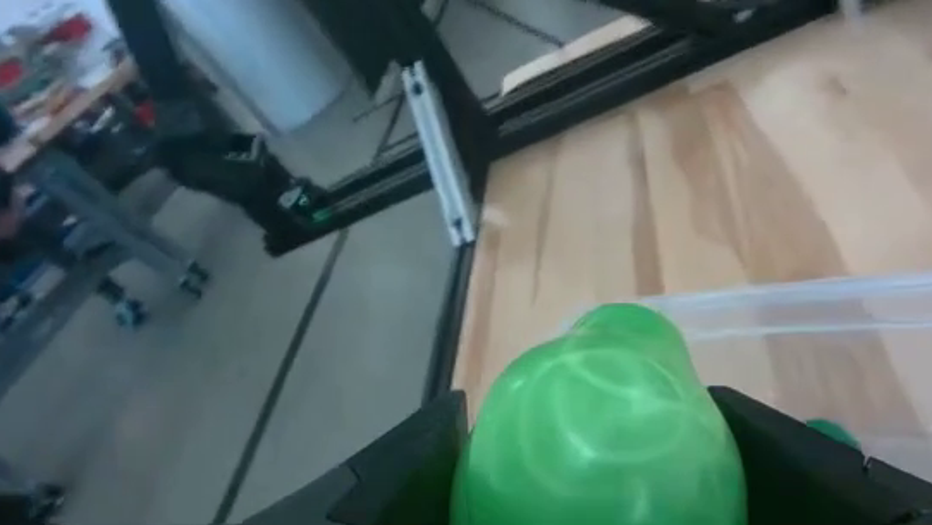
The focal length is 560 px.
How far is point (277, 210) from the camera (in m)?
0.58
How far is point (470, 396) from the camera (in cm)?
34.2
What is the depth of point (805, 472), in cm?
7.2
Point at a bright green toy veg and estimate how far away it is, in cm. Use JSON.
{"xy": [597, 500], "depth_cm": 7.1}
